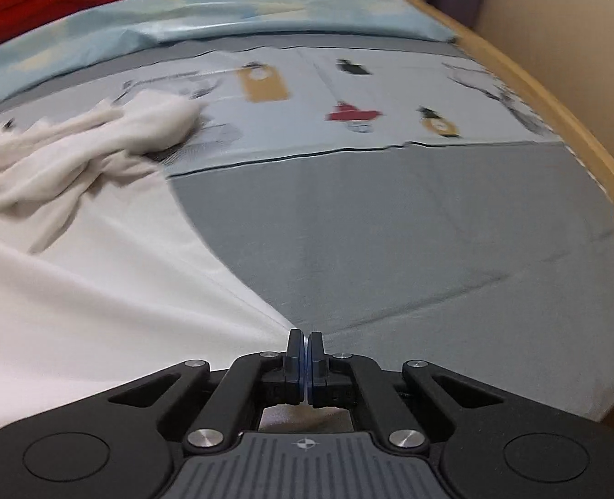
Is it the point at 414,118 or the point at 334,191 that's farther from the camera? point at 414,118
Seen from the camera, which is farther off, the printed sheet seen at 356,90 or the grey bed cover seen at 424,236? printed sheet
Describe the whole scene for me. A black two-fingered gripper reaches over a flat surface covered in grey fabric with a pale band of small printed pictures. A crumpled white cloth item lies on the left, partly under the gripper. Light blue and red fabrics are visible along the far edge, and a brownish area lies beyond the surface on the right.
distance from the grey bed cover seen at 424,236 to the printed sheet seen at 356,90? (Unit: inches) 11.2
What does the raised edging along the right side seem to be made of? Probably wood.
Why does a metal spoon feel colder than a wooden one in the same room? Metal conducts heat away from your hand faster than wood does.
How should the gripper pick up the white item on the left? Pinch a raised fold gently and lift slowly.
